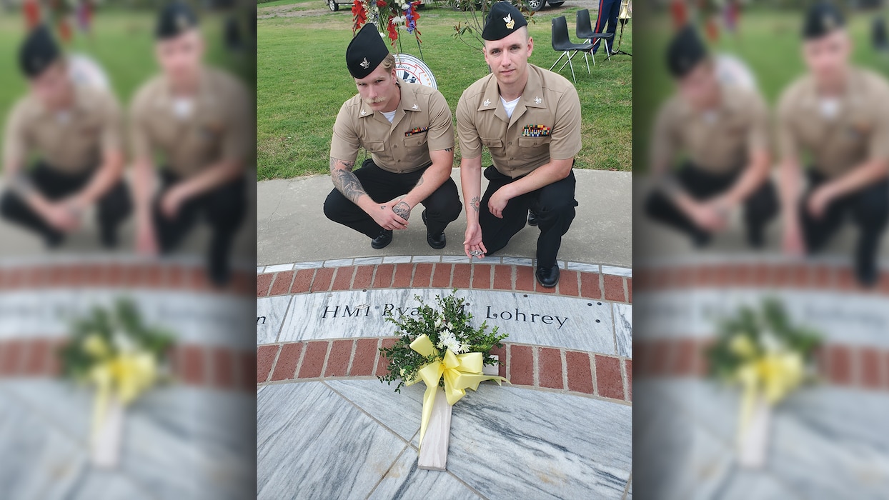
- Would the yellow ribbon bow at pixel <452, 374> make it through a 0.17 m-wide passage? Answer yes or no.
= No
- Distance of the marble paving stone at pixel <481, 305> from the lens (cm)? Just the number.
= 289.5
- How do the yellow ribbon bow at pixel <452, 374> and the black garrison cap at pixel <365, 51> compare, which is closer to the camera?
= yellow ribbon bow
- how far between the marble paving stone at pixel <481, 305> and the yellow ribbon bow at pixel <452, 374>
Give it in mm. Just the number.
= 528
